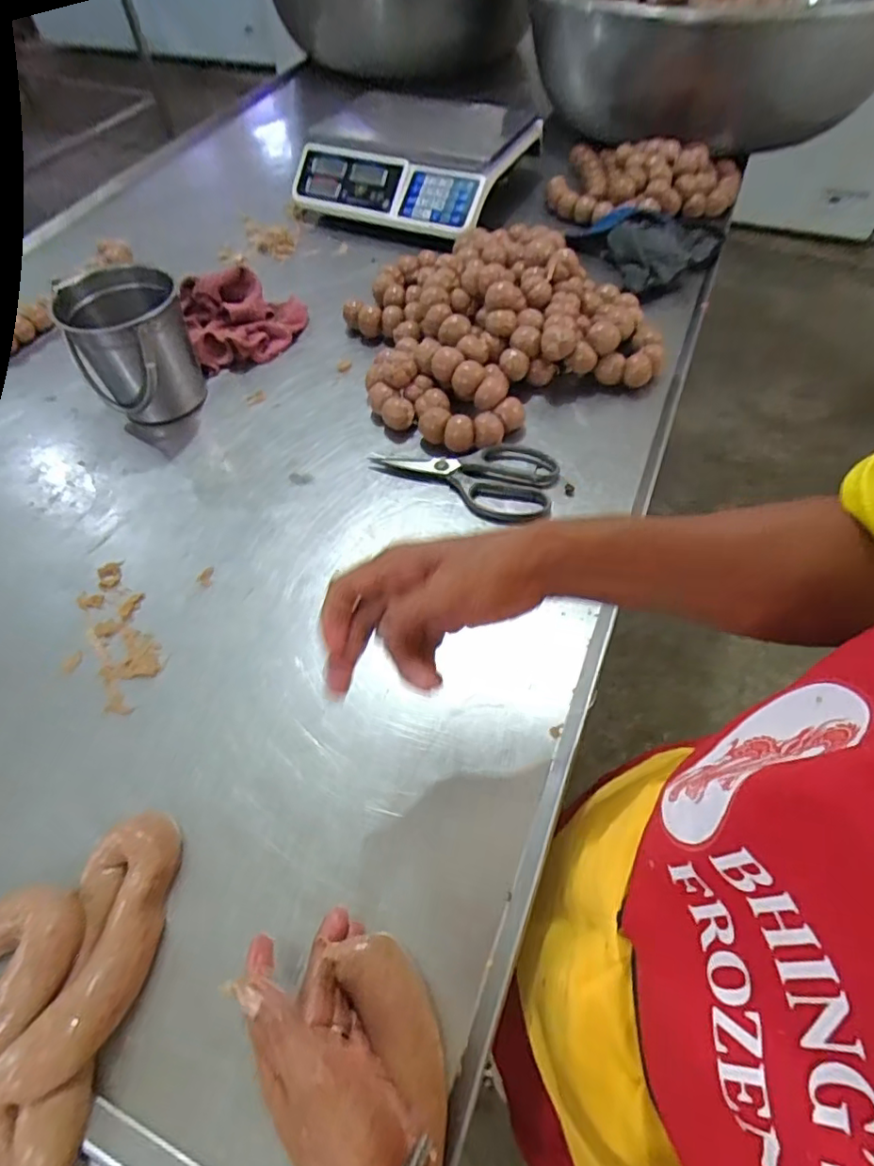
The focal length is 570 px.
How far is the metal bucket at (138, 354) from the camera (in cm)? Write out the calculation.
Edge pixels: (104, 267), (157, 425)
Real span ≈ 19.2 cm
Span in the image = √((157 - 104)² + (425 - 267)²) = 167 px
Distance from the camera = focal length · real span / span in the image = 570 · 19.2 / 167 = 65.5 cm
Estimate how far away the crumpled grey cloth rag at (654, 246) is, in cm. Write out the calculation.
Edge pixels: (565, 233), (710, 265)
Real span ≈ 22.8 cm
Span in the image = √((710 - 565)² + (265 - 233)²) = 148 px
Distance from the camera = focal length · real span / span in the image = 570 · 22.8 / 148 = 87.8 cm
